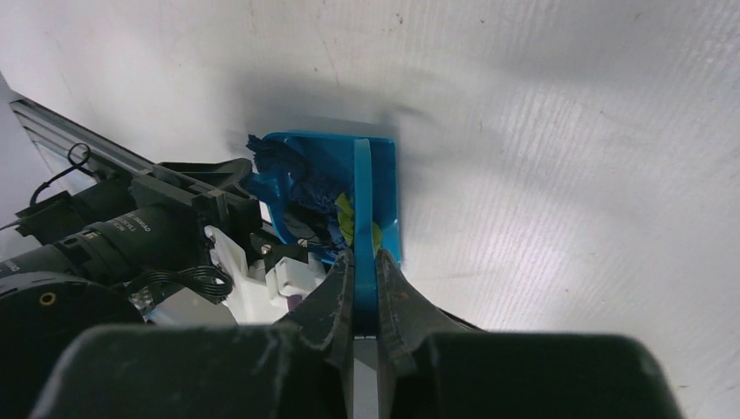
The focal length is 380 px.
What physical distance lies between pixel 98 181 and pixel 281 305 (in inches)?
20.90

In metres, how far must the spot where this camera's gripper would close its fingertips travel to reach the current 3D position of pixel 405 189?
0.126

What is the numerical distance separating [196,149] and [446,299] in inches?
11.31

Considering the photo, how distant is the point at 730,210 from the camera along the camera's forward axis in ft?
0.561

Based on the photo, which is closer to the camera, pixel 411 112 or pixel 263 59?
pixel 411 112

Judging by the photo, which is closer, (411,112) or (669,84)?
(669,84)

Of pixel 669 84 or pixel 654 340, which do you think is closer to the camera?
pixel 669 84

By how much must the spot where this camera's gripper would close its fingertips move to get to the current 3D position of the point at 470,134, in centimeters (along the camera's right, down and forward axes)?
(6.1, -6.2, 7.0)

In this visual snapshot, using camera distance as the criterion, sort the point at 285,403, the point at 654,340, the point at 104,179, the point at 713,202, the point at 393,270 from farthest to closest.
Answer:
the point at 104,179
the point at 654,340
the point at 713,202
the point at 393,270
the point at 285,403

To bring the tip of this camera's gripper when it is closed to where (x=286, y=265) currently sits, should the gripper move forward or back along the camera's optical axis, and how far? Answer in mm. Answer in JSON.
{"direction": "forward", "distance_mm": 31}

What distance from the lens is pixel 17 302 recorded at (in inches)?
4.50

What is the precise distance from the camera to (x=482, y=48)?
19.0cm

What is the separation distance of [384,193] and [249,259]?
10.3 centimetres

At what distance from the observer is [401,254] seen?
0.308m

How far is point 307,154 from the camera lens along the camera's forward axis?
0.949 feet

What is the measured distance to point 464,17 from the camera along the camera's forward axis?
0.612 feet

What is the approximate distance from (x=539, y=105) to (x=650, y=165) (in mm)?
59

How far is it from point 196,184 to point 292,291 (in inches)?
4.67

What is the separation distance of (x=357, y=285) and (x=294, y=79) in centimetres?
20.4

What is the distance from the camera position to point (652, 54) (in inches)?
6.14

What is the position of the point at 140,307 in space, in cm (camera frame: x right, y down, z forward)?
(-11.9, 5.1, 19.5)

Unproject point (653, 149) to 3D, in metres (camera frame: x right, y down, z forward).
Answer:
(0.134, -0.029, 0.174)

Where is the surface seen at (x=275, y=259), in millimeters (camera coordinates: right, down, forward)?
(-47, 25, 190)

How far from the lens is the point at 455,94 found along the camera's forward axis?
211 mm

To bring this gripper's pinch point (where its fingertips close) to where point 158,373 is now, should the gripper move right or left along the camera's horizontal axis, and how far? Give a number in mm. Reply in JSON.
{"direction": "left", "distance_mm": 16}

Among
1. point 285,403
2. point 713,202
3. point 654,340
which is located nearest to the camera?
point 285,403

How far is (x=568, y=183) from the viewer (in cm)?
20.4
